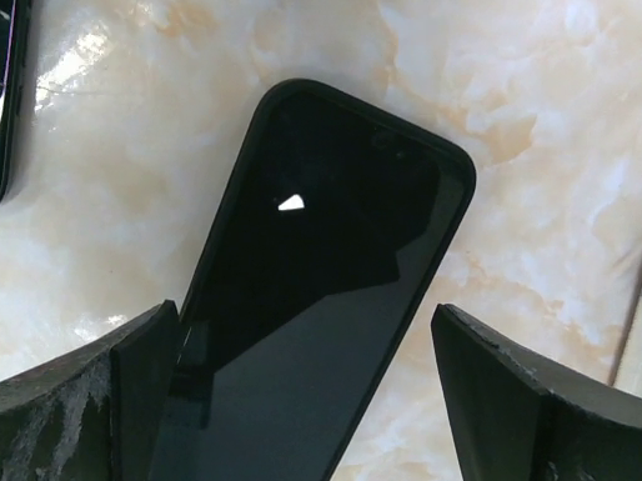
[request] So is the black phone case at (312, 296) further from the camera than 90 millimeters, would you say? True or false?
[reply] True.
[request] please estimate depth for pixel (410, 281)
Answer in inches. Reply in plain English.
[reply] In this image, the depth of pixel (410, 281) is roughly 6.9 inches.
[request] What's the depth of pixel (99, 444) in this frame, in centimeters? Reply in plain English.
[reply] Seen from the camera, pixel (99, 444) lies at a depth of 9.5 centimeters.
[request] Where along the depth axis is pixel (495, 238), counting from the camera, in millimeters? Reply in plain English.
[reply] In camera coordinates, pixel (495, 238) has a depth of 185 millimeters.
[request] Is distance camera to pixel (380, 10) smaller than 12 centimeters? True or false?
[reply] False.
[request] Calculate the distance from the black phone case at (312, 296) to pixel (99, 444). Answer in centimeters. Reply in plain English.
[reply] Between the black phone case at (312, 296) and pixel (99, 444), the distance is 8.5 centimeters.
